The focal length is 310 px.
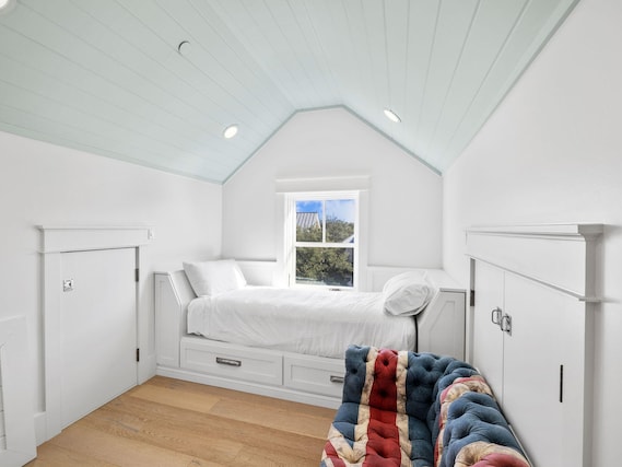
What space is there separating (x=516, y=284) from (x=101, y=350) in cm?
270

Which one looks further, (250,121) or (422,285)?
(250,121)

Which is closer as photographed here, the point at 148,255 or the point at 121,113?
the point at 121,113

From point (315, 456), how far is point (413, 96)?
2.27 meters

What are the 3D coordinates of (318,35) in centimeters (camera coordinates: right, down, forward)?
(5, -126, 198)

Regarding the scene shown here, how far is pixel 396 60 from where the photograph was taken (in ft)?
5.50

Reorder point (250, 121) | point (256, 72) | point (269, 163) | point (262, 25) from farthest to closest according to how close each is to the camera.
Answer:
point (269, 163) → point (250, 121) → point (256, 72) → point (262, 25)

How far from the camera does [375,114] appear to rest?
291cm

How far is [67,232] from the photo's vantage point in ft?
6.59

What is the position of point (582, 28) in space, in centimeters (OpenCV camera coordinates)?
(68, -52, 82)

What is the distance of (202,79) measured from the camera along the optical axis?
226 centimetres

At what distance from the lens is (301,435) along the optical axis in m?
2.02

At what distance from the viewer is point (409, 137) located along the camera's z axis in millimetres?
2879

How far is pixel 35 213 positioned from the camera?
185 centimetres

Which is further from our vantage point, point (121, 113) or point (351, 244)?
point (351, 244)

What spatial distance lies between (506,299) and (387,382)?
2.67 feet

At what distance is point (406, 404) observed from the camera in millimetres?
1737

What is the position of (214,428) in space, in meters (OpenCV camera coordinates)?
(-0.65, 1.31, 2.05)

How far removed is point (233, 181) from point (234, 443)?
9.48 ft

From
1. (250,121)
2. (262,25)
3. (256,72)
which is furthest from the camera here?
(250,121)

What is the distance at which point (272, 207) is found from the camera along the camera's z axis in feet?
12.5

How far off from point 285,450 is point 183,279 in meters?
1.71

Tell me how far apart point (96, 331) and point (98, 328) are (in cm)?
3
